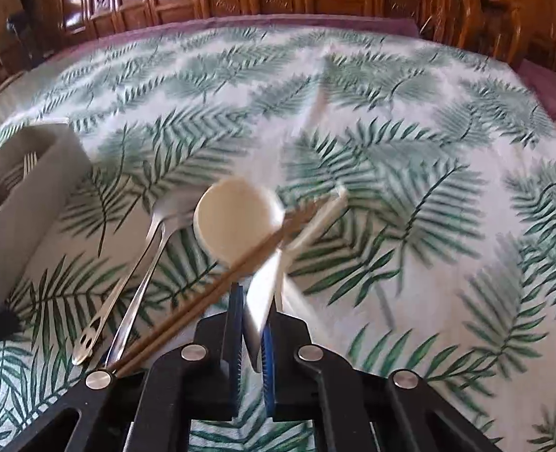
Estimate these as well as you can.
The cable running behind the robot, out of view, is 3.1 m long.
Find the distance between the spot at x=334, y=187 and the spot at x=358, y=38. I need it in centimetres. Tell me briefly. Roughly 37.8 cm.
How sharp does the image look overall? Somewhat soft and slightly blurry
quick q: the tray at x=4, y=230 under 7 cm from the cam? Nope.
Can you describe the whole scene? A black gripper reaches in from the bottom of the view, holding a white utensil over a table. The table is covered with a white cloth printed with green palm-like leaves, and metal utensils, a long brown stick-like item and a rounded pale object lie on it. A grey container sits at the left edge, and wooden furniture is partly visible at the back.
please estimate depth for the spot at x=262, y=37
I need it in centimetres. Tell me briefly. Approximately 46.5 cm.
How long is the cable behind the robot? 3.1 m
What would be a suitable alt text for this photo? A black gripper holds a white utensil above a leaf-patterned tablecloth with other utensils lying on it.
